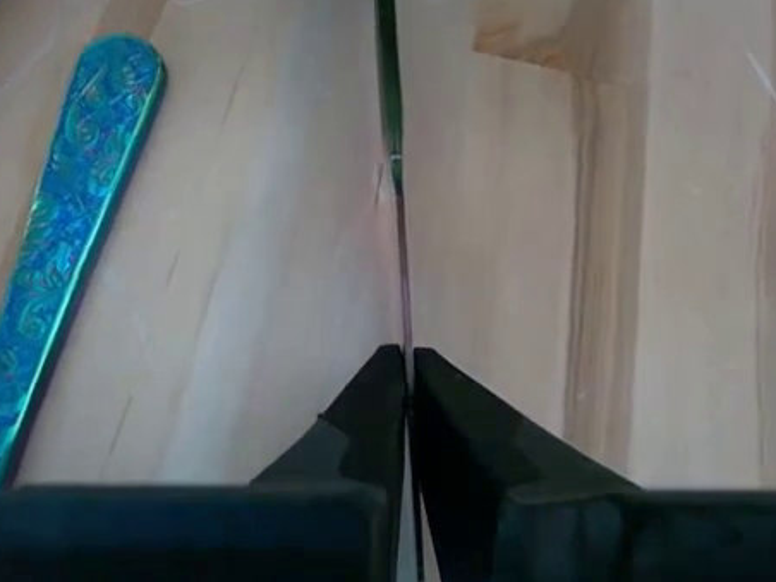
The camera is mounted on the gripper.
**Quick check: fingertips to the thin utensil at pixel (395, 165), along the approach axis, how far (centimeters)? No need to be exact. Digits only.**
3

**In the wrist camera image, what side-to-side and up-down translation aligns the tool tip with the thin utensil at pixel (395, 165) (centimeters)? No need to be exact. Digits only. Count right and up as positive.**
[0, 4]

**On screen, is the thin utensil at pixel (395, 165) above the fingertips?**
yes

